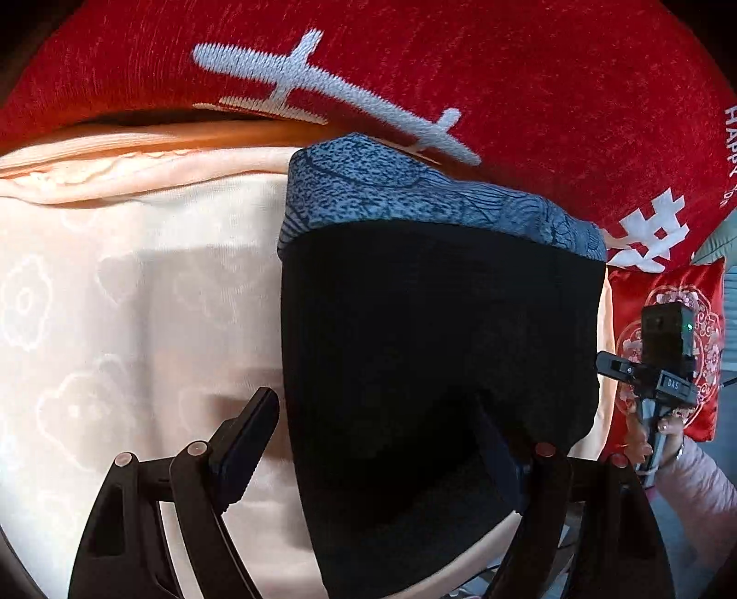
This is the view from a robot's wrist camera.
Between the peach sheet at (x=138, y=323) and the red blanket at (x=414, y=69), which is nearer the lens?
red blanket
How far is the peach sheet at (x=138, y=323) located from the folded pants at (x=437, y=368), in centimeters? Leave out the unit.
14.5
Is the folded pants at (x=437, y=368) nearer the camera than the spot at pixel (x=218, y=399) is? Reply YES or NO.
YES
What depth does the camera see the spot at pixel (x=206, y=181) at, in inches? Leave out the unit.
4.8
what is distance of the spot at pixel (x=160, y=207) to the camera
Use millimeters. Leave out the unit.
114
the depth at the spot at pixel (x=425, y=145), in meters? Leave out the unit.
0.126
